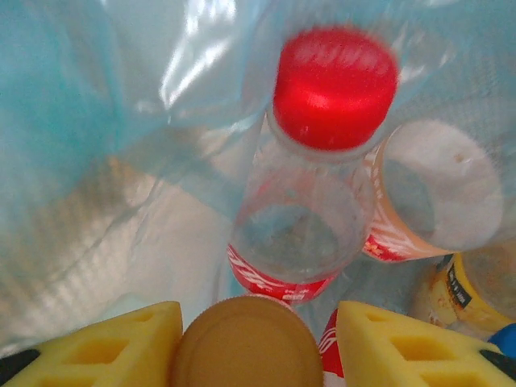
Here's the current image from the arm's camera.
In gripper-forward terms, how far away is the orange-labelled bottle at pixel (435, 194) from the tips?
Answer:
Approximately 49 mm.
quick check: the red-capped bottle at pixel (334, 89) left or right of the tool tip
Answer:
Easy: right.
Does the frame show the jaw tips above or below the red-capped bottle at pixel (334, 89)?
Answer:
The jaw tips appear below the red-capped bottle at pixel (334, 89) in the frame.
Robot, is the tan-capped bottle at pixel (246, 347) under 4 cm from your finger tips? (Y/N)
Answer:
Y
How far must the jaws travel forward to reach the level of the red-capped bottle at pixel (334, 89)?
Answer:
6 mm in the pointing direction.
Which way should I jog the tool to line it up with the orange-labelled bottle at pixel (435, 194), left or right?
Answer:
Looks like right.
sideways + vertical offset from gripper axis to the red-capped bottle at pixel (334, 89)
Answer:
Move 17 mm to the right and 63 mm up.
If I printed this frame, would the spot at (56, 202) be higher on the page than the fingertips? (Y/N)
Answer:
Y.
